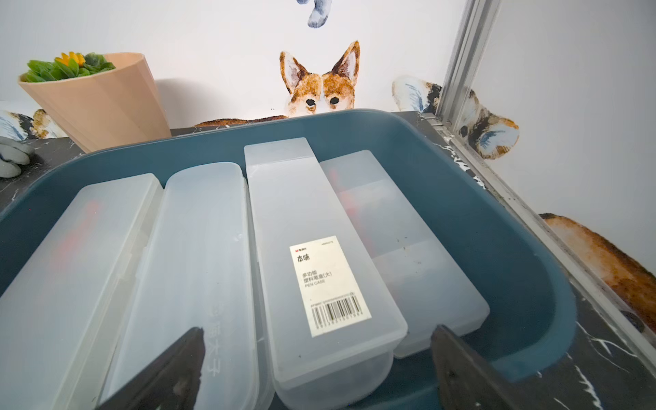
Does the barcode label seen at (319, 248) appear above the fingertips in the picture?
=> Yes.
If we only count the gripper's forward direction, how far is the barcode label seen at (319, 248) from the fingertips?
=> ~2.4 in.
